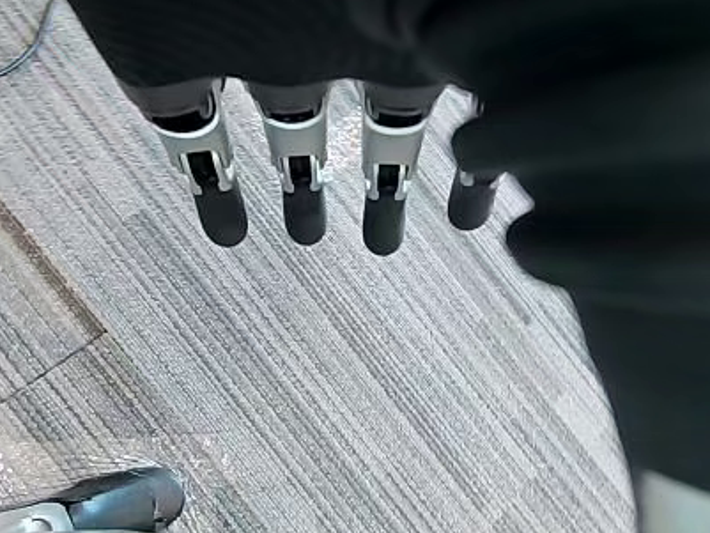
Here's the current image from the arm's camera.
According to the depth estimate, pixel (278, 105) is 4.8 inches from the camera.
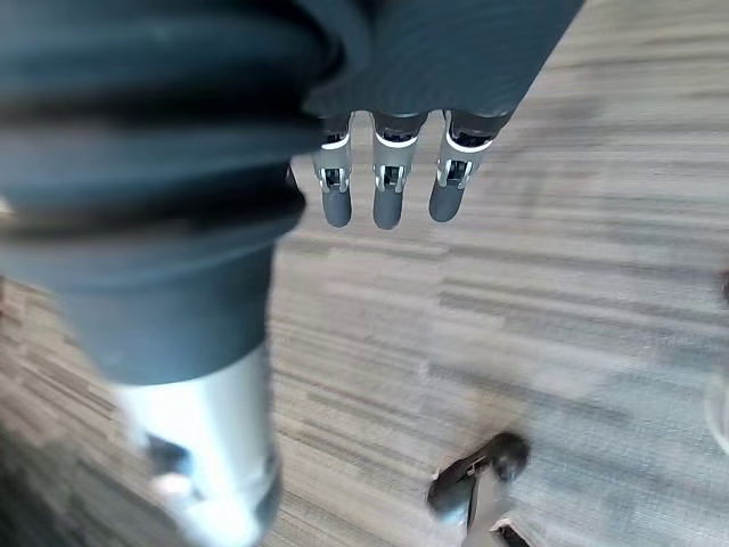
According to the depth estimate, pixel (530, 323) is 21.3 inches from the camera.
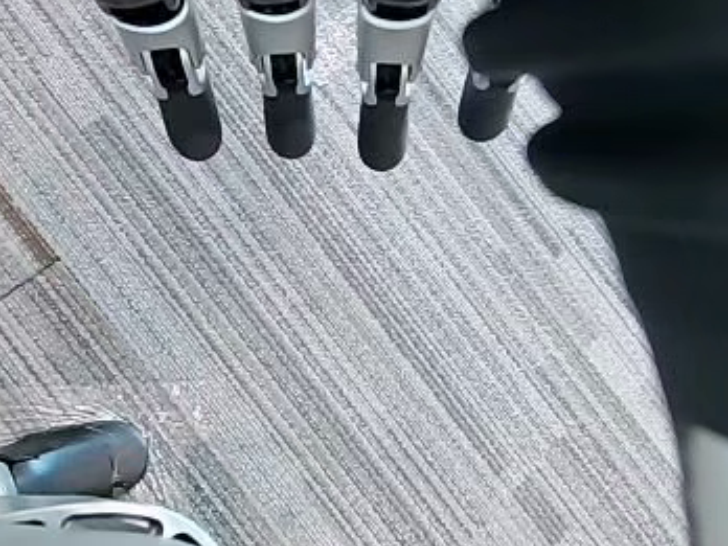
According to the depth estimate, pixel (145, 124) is 21.4 inches from the camera.
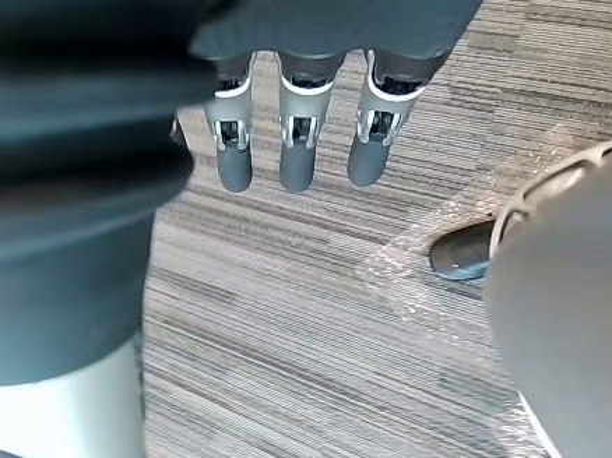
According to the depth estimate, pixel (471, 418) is 21.3 inches from the camera.
